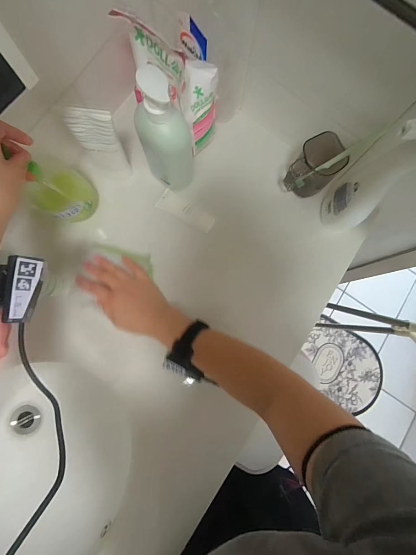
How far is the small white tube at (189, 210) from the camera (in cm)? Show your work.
Edges: (160, 196), (214, 224)
Actual size ≈ 11.8 cm
Size in pixels = √((214 - 160)² + (224 - 196)²) = 61 px
Focal length ≈ 270 px
Depth = focal length · actual size / size in pixels = 270 · 11.8 / 61 = 52.2 cm
